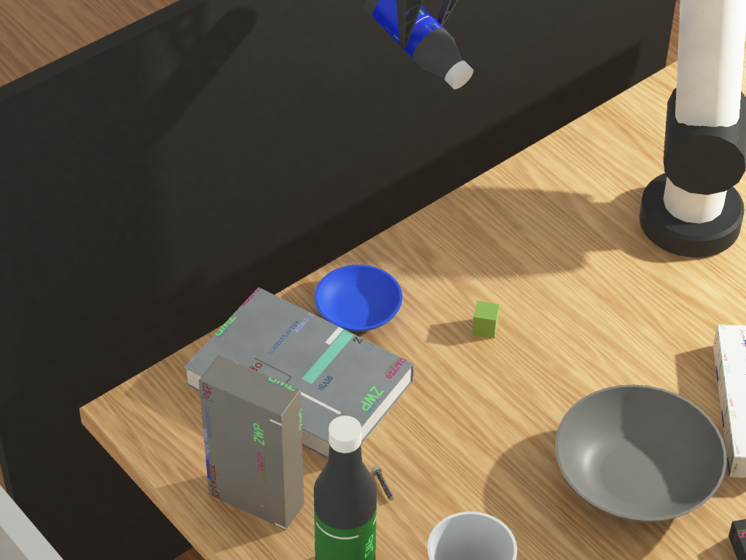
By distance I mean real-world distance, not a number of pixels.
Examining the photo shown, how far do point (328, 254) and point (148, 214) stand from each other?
14.38 inches

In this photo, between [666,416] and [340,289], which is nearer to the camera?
[666,416]

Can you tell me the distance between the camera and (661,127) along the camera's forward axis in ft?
7.74

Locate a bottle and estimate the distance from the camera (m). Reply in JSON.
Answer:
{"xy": [425, 42], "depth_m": 2.075}

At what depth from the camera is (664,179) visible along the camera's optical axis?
2248 mm

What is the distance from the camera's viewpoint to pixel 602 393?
6.610ft

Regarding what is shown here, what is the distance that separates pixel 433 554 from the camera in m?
1.84

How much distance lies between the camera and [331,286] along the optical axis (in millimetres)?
2158

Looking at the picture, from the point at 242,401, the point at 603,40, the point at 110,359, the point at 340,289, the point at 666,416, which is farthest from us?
the point at 603,40

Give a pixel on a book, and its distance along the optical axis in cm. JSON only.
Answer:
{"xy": [309, 364], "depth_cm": 205.6}

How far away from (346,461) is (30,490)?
809 mm

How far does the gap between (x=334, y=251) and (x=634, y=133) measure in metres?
0.46

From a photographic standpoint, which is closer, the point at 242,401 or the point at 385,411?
the point at 242,401

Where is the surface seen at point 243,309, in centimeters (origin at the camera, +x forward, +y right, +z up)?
(210.9, -14.3, -3.3)

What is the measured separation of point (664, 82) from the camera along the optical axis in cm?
241.8

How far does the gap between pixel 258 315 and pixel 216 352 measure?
0.07 metres

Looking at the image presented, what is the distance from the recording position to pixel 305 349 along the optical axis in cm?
207.0

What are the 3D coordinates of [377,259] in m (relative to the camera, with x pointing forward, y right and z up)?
(2.203, 0.005, 0.023)

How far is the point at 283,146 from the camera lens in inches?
92.97
